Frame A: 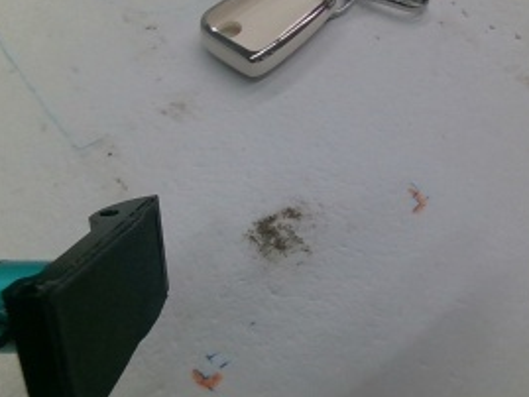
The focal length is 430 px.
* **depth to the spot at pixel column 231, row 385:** 0.134 metres
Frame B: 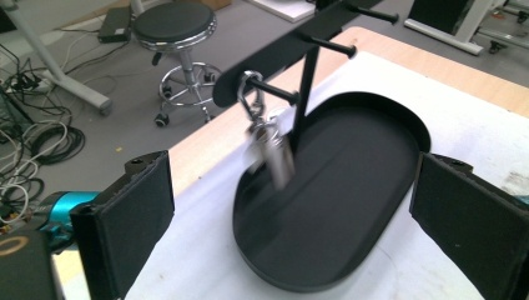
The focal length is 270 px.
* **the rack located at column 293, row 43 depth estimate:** 0.197 metres
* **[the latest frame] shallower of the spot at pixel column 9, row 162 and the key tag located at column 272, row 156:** the key tag located at column 272, row 156
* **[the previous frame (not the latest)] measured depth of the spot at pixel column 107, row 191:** 0.171 metres
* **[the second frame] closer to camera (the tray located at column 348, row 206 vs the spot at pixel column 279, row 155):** the spot at pixel column 279, row 155
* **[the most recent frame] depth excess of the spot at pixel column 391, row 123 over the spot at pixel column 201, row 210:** 0.079 metres
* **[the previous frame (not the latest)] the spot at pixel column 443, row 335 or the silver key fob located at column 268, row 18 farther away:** the silver key fob located at column 268, row 18
